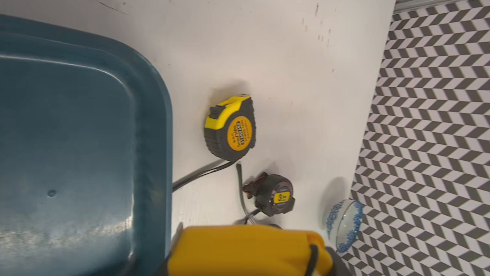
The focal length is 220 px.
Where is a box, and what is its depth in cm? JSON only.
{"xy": [29, 140], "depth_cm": 18.4}
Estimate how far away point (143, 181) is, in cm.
22.8
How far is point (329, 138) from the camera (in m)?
0.525
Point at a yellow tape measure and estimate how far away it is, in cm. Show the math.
Location: (245, 254)
Endpoints: (167, 267), (334, 267)
Size in the image = 334 - 167 = 167 px
Actual size ≈ 5.6 cm
Depth = focal length · actual size / size in the image = 220 · 5.6 / 167 = 7.4 cm
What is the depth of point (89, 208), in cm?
21.6
